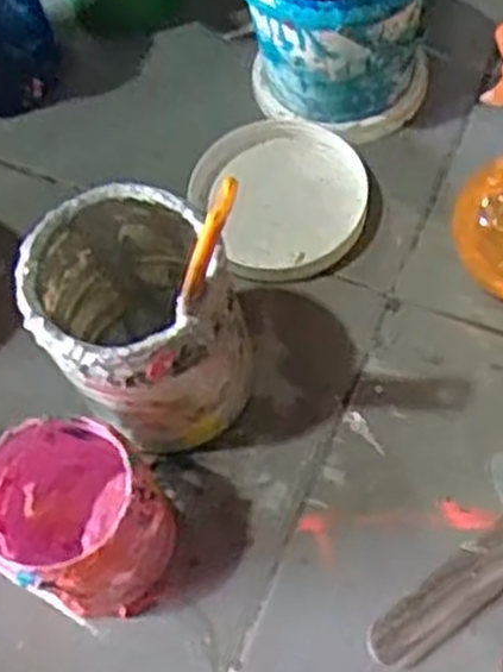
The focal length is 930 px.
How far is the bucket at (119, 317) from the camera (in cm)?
51.5
